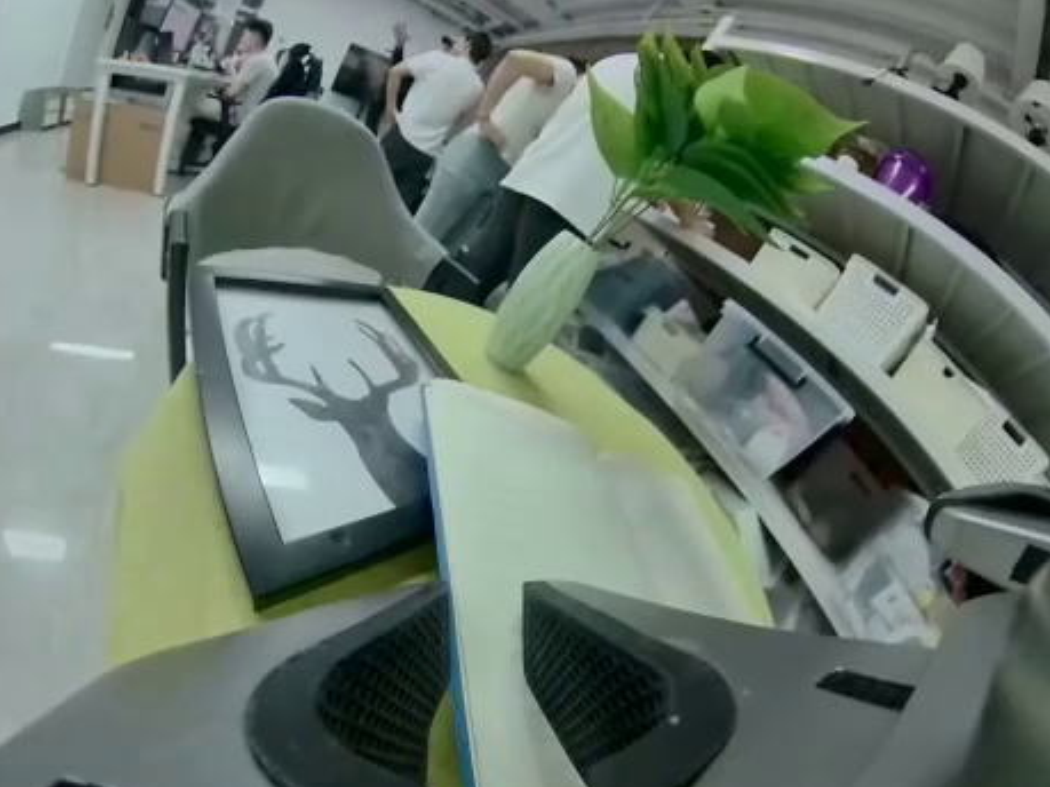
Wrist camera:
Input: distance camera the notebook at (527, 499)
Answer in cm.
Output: approx. 14.2 cm
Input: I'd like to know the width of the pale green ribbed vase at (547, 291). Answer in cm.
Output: approx. 5.3 cm
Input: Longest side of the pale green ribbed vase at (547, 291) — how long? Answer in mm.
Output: approx. 124 mm
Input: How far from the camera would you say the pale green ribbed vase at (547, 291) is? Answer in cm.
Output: approx. 26.4 cm
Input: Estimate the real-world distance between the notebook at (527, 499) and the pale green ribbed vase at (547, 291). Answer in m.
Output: approx. 0.184 m
